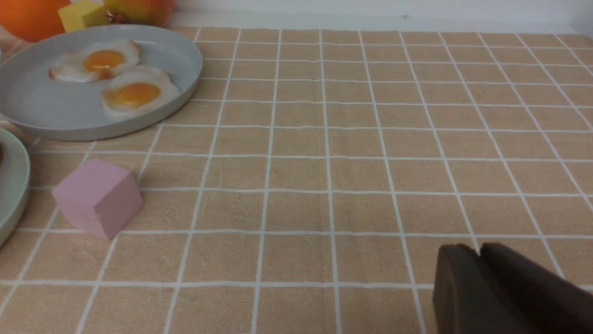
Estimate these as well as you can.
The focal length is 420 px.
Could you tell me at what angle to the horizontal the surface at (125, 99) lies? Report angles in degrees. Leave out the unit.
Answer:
6
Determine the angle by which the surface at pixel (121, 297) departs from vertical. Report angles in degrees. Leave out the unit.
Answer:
90
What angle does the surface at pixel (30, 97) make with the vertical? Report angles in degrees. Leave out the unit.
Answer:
84
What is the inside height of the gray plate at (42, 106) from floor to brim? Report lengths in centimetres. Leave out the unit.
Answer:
1.8
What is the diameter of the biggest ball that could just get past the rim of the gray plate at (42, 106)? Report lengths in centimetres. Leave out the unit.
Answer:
17.9
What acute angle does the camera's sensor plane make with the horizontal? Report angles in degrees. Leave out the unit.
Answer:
47
